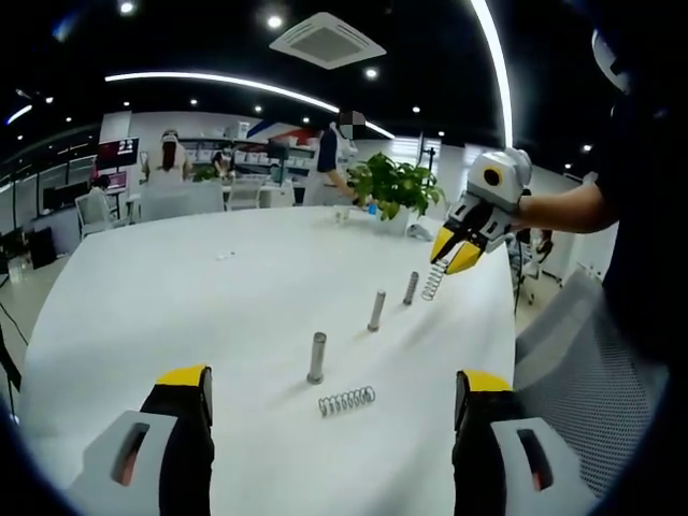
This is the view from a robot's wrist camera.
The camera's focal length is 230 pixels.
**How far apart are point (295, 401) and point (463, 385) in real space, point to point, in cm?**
15.4 centimeters

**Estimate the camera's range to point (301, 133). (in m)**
5.073 meters

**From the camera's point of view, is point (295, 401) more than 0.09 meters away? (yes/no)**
yes

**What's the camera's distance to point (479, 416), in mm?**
63 millimeters

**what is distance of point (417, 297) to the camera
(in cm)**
41.4 centimeters

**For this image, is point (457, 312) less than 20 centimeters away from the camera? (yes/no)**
no

